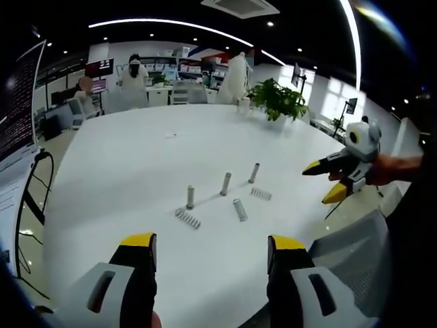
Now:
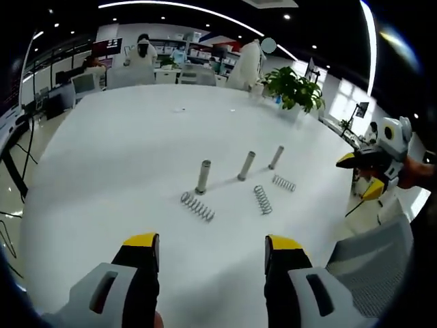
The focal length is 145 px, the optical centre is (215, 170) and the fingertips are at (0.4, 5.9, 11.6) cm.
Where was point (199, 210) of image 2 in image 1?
[189, 221]
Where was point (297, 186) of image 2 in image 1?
[273, 195]
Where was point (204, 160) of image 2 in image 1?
[189, 186]
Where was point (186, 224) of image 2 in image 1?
[180, 231]
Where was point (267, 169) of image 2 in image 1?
[247, 183]
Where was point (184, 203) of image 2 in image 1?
[178, 217]
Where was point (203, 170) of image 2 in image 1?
[190, 192]
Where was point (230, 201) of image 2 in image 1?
[213, 213]
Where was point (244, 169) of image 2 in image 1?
[224, 186]
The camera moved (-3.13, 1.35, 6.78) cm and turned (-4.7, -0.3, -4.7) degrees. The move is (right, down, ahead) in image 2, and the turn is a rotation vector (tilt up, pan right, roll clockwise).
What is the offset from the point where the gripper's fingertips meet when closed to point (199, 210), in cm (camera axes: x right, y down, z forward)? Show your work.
In image 1: (189, 221)
Lens distortion: too large to triangulate
Estimated depth ≈ 19.6 cm
Right of the camera ≈ -2.1 cm
Down from the camera ≈ 5.6 cm
From the fingertips = (right, down, depth) − fingertips = (-2.1, 5.6, 19.6) − (0.4, 5.9, 11.6) = (-2.5, -0.3, 8.0) cm
Between the fingers? no
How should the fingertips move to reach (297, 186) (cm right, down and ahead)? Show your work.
In image 1: (273, 195)
Lens distortion: too large to triangulate
Estimated depth ≈ 28.9 cm
Right of the camera ≈ 18.7 cm
Down from the camera ≈ 3.7 cm
From the fingertips = (right, down, depth) − fingertips = (18.7, 3.7, 28.9) − (0.4, 5.9, 11.6) = (18.3, -2.2, 17.3) cm
Between the fingers? no
